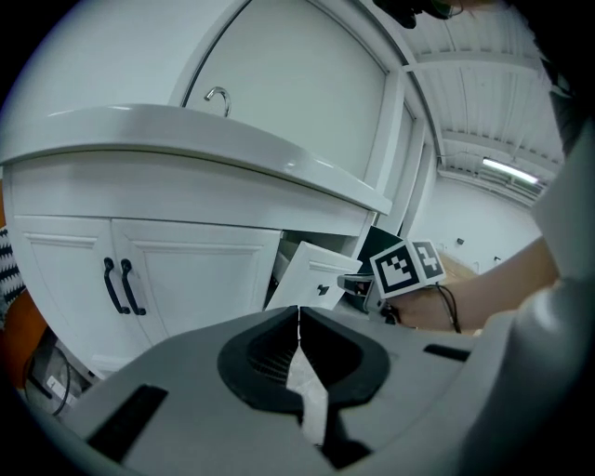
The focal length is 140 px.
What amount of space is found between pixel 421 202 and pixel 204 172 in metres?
3.494

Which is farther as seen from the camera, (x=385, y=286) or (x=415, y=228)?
(x=415, y=228)

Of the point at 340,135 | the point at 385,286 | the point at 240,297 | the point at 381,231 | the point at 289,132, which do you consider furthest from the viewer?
the point at 340,135

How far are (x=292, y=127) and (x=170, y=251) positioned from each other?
3.237ft

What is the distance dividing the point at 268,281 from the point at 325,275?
148 mm

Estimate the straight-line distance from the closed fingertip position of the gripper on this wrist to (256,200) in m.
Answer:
0.185

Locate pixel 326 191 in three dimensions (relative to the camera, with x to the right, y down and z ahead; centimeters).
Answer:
(5.9, -9.6, 27.4)

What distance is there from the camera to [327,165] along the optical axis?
230mm

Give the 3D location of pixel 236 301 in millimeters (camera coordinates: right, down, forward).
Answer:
(-139, 145, 290)

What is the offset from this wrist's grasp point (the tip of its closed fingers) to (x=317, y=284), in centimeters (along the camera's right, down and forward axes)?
(4.4, 6.9, 24.4)

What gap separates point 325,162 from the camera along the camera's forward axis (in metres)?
0.226

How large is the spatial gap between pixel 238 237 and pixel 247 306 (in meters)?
0.184

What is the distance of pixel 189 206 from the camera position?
0.175 meters

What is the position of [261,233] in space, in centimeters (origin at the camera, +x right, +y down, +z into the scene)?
(-6.8, -0.8, 26.0)

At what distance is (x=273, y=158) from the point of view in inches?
7.04

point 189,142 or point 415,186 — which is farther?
point 415,186

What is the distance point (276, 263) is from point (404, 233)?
10.198 feet

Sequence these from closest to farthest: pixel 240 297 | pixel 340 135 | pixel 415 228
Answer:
pixel 240 297
pixel 340 135
pixel 415 228

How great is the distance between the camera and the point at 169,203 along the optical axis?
157 mm

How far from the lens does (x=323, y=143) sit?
959 mm

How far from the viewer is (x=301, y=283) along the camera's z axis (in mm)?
309

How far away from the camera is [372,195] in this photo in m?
0.342

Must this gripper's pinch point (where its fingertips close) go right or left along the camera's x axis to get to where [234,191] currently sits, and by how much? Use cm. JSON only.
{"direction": "left", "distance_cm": 10.7}

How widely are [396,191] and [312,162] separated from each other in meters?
2.351

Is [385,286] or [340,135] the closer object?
[385,286]

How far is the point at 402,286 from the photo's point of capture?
15.2 centimetres

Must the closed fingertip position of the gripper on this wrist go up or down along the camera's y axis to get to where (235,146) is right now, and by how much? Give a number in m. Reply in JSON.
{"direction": "up", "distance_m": 0.167}
